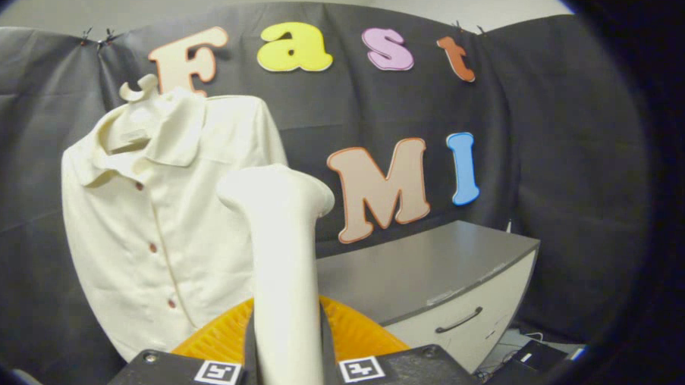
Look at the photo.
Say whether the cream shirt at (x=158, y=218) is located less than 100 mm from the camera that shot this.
No.
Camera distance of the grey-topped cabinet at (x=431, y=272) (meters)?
The camera sees the grey-topped cabinet at (x=431, y=272) at a depth of 0.443 m.
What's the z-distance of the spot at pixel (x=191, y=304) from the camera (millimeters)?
In this image, the depth of the spot at pixel (x=191, y=304) is roughly 258 mm.
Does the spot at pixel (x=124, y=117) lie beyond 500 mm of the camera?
No.
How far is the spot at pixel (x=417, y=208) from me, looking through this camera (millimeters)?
Looking through the camera, the spot at pixel (x=417, y=208) is about 816 mm away.
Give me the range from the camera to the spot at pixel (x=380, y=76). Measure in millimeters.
Seen from the camera, the spot at pixel (x=380, y=76) lies at a depth of 729 mm.
